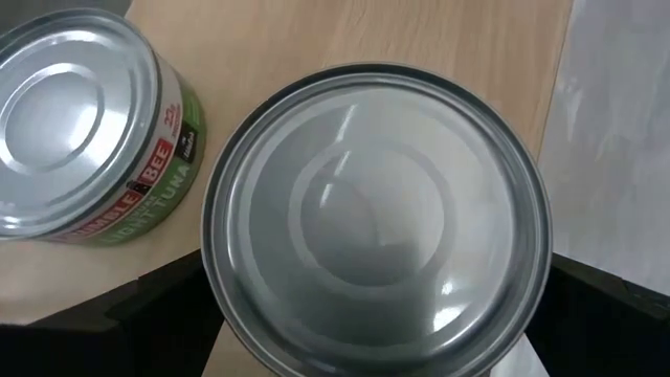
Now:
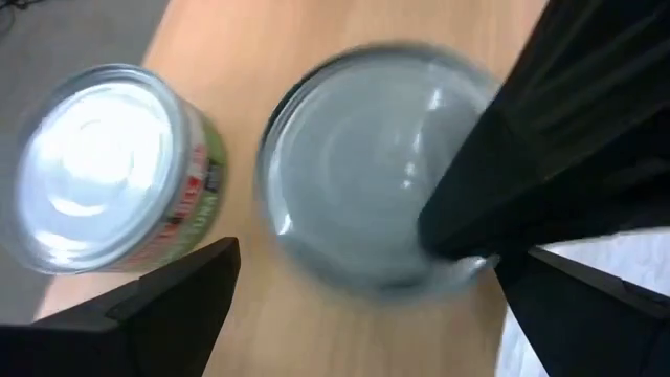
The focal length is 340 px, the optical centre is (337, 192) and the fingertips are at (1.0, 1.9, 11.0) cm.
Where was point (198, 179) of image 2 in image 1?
[169, 144]
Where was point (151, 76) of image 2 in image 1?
[131, 30]
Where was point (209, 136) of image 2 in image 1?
[187, 100]
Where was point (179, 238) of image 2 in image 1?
[142, 210]
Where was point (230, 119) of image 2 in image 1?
[211, 90]
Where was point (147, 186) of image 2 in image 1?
[112, 145]
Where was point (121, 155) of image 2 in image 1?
[88, 104]
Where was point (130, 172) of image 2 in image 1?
[95, 127]
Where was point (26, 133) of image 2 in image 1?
out of view
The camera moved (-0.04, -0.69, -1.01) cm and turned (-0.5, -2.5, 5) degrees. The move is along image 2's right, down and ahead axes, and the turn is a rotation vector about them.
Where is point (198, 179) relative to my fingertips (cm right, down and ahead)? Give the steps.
Same point in image 1: (169, 144)
Lens distortion: small
With the camera's turn undone = (169, 144) rotated by (0.5, 2.5, -5) degrees = (183, 156)
Shift in y = 156 - 179 = -23 px
Pixels from centre = 156 - 192 = -36 px
Depth = (focal length × move down - pixels from centre × move ahead) / shift = (340 × (-0.69) - (-36) × (-1.01)) / (-23) = (-234.6 - 36.36) / (-23) = -270.96 / (-23) = 11.8 cm
Right of the camera = (x - centre x) × depth / focal length = (198 - 337) × 11.8 / 340 = -4.8 cm
Down from the camera = (y - centre y) × depth / focal length = (179 - 192) × 11.8 / 340 = -0.5 cm
Offset = (right, down, depth) - fingertips = (-4.8, -0.5, 11.8) - (1.0, 1.9, 11.0) = (-5.8, -2.4, 0.8) cm
Between the fingers? no
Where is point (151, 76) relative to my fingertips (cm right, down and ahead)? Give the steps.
Same point in image 1: (131, 30)
Lens distortion: small
With the camera's turn undone = (131, 30) rotated by (0.5, 2.5, -5) degrees = (137, 48)
Shift in y = 48 - 76 = -28 px
Pixels from centre = 48 - 192 = -144 px
Depth = (focal length × move down - pixels from centre × move ahead) / shift = (340 × (-0.69) - (-144) × (-1.01)) / (-28) = (-234.6 - 145.44) / (-28) = -380.04 / (-28) = 13.6 cm
Right of the camera = (x - centre x) × depth / focal length = (151 - 337) × 13.6 / 340 = -7.4 cm
Down from the camera = (y - centre y) × depth / focal length = (76 - 192) × 13.6 / 340 = -4.6 cm
Offset = (right, down, depth) - fingertips = (-7.4, -4.6, 13.6) - (1.0, 1.9, 11.0) = (-8.4, -6.5, 2.6) cm
Between the fingers? no
